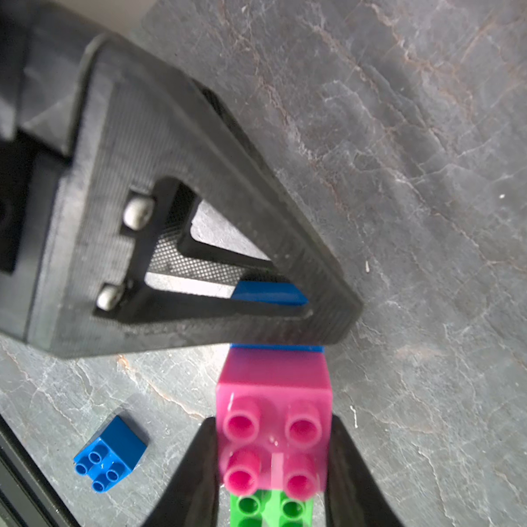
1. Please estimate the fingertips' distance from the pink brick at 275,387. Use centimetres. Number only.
2.6
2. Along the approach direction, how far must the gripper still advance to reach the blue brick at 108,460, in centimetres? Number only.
5.9
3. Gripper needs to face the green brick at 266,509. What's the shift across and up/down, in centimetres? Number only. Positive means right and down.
-0.2, 1.7
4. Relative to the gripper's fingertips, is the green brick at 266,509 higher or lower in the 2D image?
lower
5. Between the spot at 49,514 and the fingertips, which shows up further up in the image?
the fingertips
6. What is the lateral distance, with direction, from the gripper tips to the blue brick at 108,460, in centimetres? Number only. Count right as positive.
-11.1
